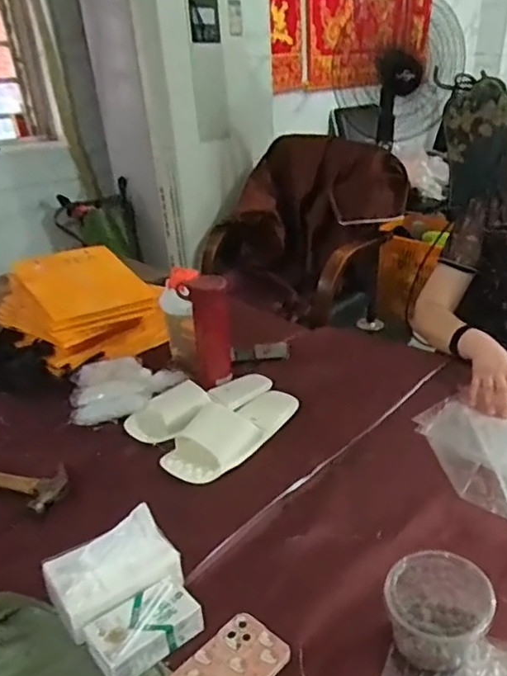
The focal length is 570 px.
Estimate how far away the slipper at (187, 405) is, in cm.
102.9
